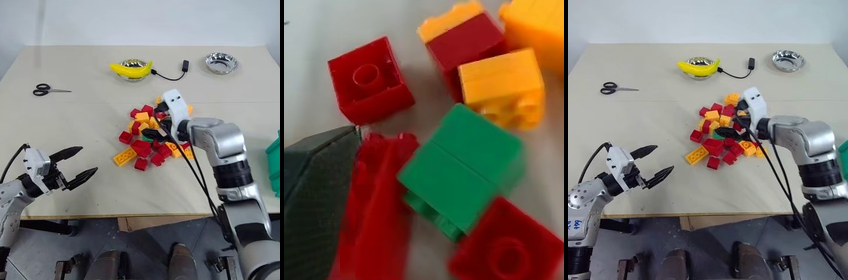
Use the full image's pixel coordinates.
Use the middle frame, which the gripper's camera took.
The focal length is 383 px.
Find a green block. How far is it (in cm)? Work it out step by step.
Pixel: (462, 166)
Endpoints: (426, 141), (495, 196)
Apparent size = √((495 − 426)² + (196 − 141)²) = 88 px
Actual size ≈ 3.1 cm
Depth = focal length × actual size ÷ apparent size = 383 × 3.1 ÷ 88 = 13.5 cm
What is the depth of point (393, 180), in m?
0.130
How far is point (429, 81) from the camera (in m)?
0.176
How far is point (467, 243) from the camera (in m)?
0.122
